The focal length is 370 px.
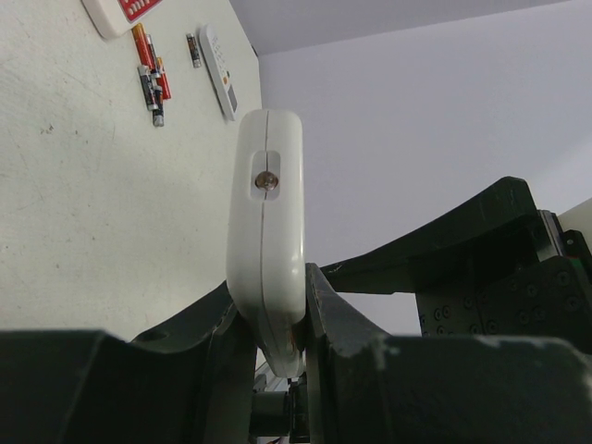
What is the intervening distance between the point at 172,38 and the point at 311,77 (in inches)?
21.02

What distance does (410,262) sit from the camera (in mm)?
184

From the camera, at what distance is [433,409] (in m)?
0.03

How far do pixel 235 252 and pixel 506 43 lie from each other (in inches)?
39.38

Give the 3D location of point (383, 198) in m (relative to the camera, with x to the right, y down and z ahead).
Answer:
(0.208, -0.065, 0.847)

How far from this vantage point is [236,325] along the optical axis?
0.09 m

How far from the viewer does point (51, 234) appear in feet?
0.77

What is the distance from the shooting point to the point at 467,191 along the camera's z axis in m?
0.81

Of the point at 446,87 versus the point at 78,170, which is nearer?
the point at 78,170

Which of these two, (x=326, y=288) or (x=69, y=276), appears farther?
(x=69, y=276)

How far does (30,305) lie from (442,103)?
34.39 inches

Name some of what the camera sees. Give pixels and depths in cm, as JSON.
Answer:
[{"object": "white remote", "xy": [265, 213], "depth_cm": 7.9}]

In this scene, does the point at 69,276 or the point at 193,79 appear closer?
the point at 69,276

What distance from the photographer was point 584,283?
140mm

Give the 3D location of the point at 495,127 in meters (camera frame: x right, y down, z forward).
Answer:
(0.455, -0.224, 0.815)

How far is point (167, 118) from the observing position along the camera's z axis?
0.41 metres

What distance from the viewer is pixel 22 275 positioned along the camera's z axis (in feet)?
0.70

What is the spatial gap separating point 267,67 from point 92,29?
27.58 inches
